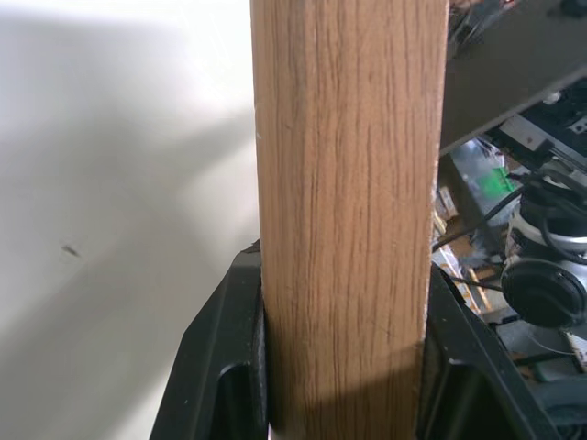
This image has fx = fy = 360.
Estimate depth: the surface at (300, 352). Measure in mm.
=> 63 millimeters
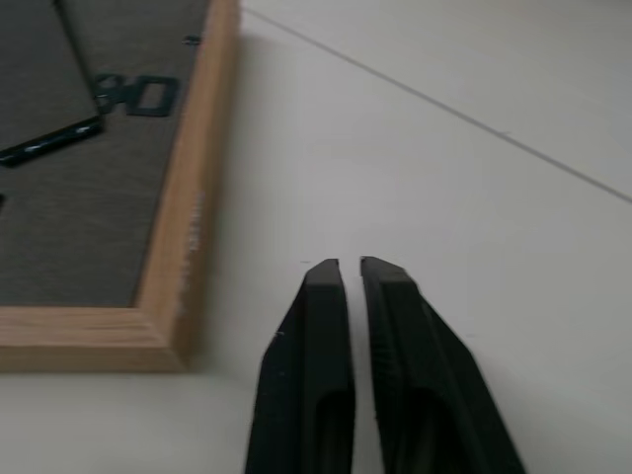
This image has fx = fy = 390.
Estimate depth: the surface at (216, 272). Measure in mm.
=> 118 millimeters
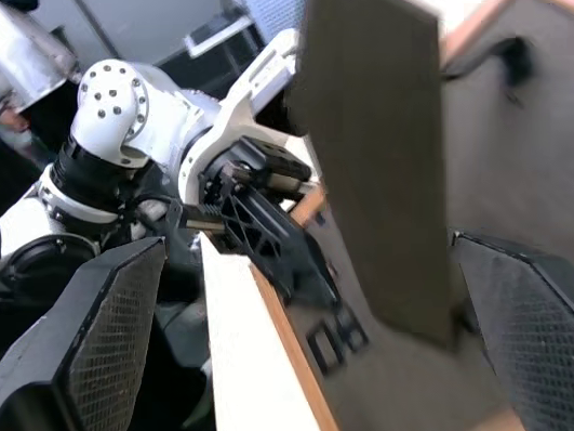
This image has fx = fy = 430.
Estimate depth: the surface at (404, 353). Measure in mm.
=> 190 millimeters
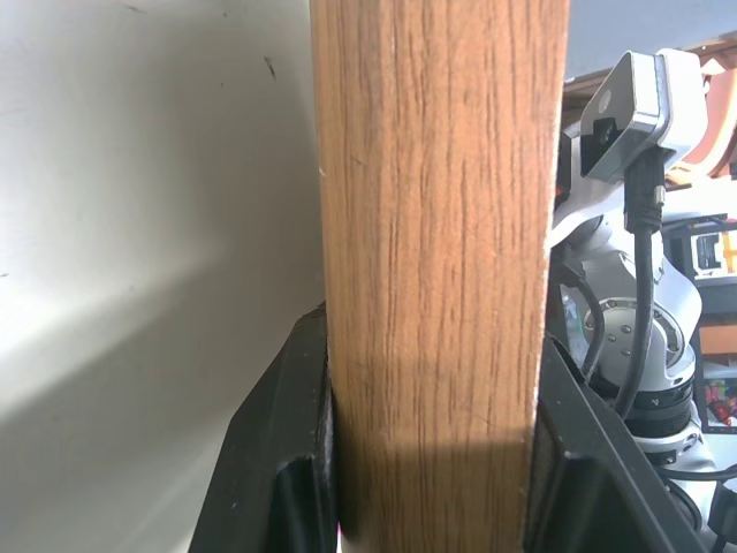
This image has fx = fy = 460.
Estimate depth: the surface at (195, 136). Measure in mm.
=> 117 millimeters
